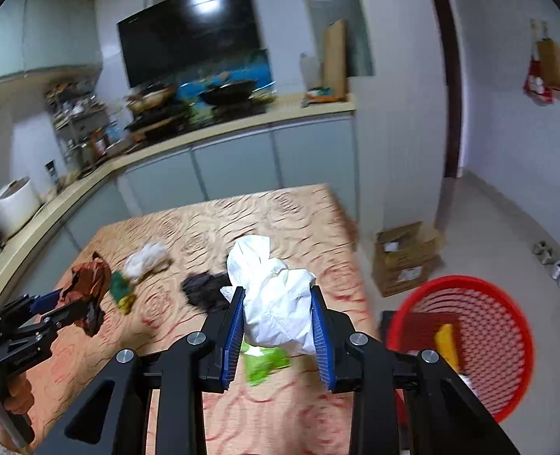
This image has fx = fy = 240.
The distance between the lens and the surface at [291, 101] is 1.195 m.
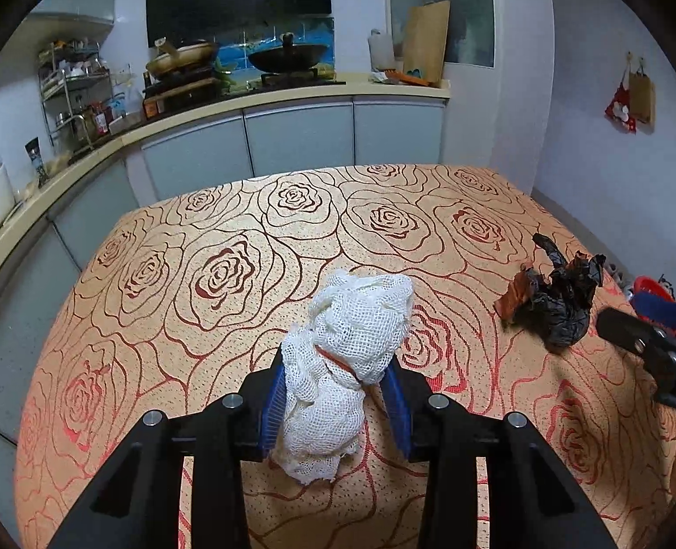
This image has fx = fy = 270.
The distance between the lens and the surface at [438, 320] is 0.178 m.
